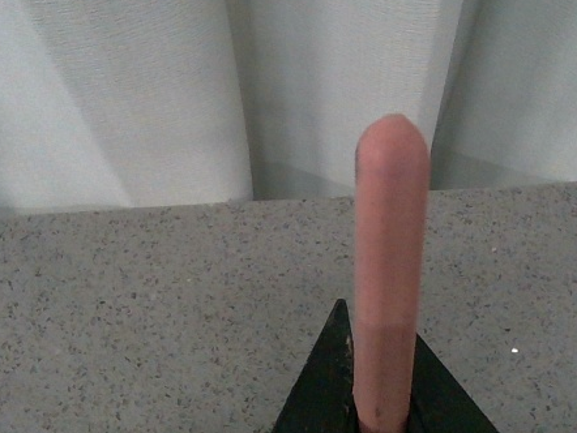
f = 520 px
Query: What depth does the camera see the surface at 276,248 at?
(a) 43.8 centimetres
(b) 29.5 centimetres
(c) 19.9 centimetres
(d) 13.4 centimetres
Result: (b)
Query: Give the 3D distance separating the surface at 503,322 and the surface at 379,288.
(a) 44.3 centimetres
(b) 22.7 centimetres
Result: (b)
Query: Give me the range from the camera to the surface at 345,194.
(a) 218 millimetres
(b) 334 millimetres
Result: (b)
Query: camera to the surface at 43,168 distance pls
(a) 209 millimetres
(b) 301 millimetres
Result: (b)
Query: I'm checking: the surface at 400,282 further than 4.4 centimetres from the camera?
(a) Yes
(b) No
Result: (a)
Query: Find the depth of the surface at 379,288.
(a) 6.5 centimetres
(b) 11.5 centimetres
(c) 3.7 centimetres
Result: (a)
